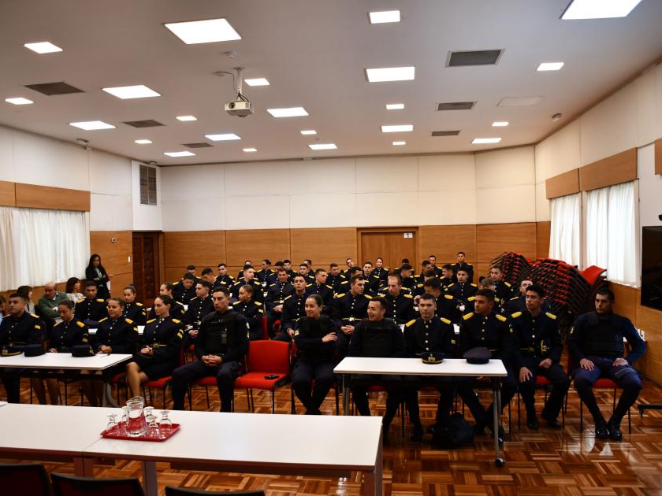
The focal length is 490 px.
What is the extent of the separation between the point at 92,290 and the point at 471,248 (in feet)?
33.9

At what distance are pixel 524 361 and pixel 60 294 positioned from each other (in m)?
8.30

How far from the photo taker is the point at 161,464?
4588 mm

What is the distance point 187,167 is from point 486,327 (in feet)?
41.2

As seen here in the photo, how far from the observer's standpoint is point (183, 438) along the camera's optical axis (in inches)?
121

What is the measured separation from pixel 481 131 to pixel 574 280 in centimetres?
418

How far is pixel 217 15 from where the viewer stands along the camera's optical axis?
515 cm

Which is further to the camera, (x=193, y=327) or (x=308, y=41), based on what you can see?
(x=193, y=327)

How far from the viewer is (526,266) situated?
12216 millimetres

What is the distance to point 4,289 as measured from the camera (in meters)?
9.62

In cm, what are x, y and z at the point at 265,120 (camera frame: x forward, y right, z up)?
(990, -134, 261)

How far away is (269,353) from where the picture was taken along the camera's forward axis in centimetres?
566

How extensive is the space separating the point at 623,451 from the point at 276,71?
616cm

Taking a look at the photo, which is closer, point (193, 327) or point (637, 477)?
point (637, 477)

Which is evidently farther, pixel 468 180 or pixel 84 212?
pixel 468 180

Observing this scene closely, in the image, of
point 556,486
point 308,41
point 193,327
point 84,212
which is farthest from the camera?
point 84,212

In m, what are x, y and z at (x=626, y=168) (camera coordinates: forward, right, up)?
(7.62, 4.59, 1.23)

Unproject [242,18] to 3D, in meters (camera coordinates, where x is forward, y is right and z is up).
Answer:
(5.24, -0.96, 2.48)

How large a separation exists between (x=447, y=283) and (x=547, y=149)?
4635 mm

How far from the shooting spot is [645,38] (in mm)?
6019

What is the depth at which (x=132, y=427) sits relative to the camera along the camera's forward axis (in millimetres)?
3110

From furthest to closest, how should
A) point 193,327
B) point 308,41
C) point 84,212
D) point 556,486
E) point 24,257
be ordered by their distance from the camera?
point 84,212
point 24,257
point 193,327
point 308,41
point 556,486

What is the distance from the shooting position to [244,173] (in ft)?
50.6
